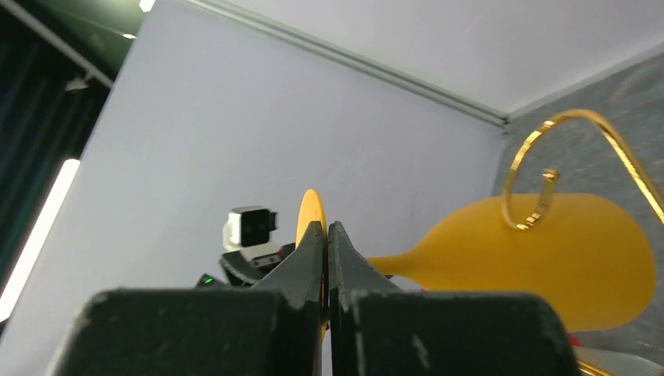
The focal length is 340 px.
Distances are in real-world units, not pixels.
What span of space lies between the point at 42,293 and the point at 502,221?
3.029 feet

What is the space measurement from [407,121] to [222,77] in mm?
471

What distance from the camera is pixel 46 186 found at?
7.405 ft

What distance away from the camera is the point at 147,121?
2.559ft

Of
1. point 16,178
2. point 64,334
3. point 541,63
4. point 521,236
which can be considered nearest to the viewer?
point 521,236

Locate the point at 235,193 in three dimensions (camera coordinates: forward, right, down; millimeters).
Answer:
(797, -224, 11)

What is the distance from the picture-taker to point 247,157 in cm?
80.7

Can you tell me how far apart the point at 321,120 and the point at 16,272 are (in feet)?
8.660

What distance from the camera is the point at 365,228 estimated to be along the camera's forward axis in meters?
0.835

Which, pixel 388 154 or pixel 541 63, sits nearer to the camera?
pixel 541 63

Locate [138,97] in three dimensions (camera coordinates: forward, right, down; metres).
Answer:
(0.781, -0.445, -0.213)

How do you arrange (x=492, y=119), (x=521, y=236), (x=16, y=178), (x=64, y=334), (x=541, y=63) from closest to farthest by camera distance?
(x=521, y=236) → (x=541, y=63) → (x=64, y=334) → (x=492, y=119) → (x=16, y=178)

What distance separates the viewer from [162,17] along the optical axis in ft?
2.634

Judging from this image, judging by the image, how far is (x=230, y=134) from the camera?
805 mm

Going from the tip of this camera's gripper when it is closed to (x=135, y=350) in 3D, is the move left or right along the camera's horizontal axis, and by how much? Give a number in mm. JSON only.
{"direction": "left", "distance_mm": 16}

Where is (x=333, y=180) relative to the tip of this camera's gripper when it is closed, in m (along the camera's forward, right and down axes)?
(0.683, 0.008, -0.038)

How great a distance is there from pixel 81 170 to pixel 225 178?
1.028 ft

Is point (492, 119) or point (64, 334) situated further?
point (492, 119)

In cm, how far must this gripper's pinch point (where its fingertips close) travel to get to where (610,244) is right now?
13.9

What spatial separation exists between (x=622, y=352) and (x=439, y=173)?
20.85 inches

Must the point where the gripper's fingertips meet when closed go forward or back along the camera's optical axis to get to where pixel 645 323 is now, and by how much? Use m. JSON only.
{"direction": "forward", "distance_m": 0.242}

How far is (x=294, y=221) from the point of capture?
31.95 inches

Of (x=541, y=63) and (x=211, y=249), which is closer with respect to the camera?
(x=541, y=63)

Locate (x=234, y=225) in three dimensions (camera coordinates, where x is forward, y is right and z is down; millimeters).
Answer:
(378, -107, 40)

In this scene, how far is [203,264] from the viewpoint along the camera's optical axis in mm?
774

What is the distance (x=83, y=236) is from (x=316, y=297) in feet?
2.857

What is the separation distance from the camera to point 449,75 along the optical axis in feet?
2.607
